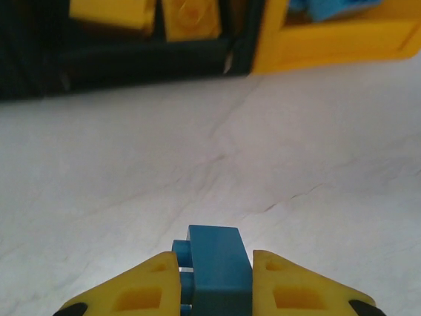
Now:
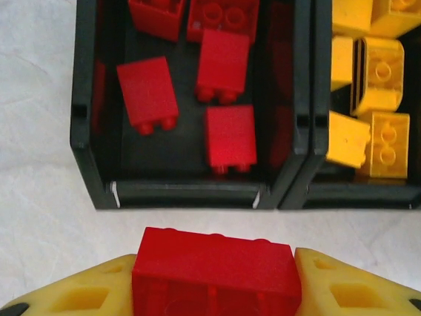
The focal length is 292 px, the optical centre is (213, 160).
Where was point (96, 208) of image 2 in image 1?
out of view
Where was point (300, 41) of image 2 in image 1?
out of view
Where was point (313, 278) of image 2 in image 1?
on the gripper
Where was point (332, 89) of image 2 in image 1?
out of view
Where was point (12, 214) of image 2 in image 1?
out of view
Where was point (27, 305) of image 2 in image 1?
on the gripper
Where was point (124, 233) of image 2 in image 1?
out of view
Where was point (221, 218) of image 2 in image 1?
[9, 131]
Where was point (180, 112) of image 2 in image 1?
out of view
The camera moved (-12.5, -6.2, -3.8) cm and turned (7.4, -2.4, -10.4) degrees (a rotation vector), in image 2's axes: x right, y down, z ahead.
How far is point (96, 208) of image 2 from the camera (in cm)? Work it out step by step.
Same point in image 1: out of view, so can't triangulate
Depth ≈ 18.2 cm
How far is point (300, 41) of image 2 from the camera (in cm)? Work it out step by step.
Same point in image 1: out of view, so can't triangulate
Depth ≈ 15.4 cm
